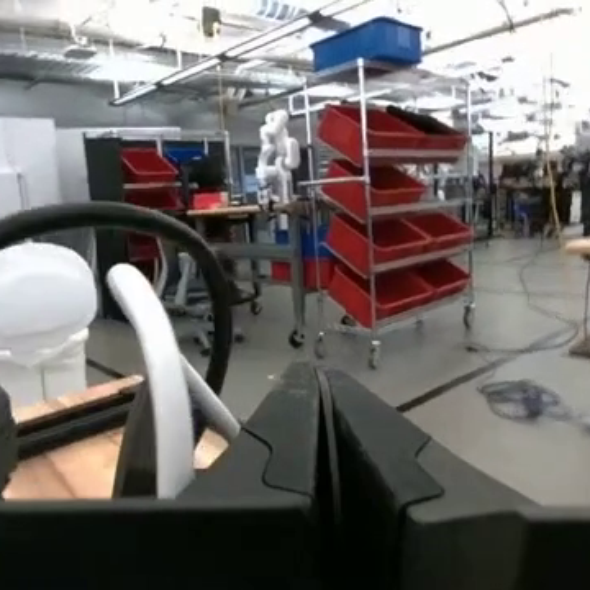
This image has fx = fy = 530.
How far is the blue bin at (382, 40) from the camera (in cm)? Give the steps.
Physical size ≈ 61.3 cm
Opposite edges: (312, 46), (420, 39)
Size in the image = √((420 - 312)² + (46 - 39)²) = 108 px
Depth = focal length × physical size / size in the image = 530 × 61.3 / 108 = 300.8 cm
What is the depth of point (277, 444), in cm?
7.1
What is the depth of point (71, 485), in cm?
55.0
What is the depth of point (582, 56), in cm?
459.7
